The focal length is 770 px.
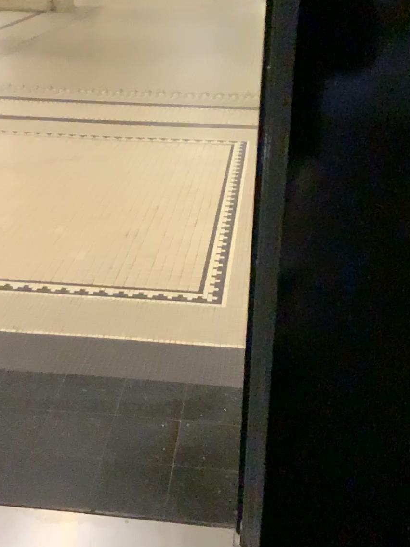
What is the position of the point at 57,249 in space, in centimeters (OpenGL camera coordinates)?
(-67, 11, -345)

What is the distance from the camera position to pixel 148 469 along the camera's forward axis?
2.10 m

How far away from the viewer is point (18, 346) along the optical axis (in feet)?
8.72

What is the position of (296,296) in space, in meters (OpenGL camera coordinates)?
(0.14, -0.03, -1.16)

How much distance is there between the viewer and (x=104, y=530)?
6.19ft

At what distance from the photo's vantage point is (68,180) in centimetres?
433

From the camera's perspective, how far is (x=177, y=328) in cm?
282

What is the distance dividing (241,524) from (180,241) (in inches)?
73.4

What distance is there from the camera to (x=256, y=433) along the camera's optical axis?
1606 millimetres

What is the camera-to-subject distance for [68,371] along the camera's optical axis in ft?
8.34

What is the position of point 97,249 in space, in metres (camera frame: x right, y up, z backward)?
(-0.49, 0.11, -3.46)

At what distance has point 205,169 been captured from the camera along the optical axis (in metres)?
4.55

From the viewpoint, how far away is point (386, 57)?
3.31 feet
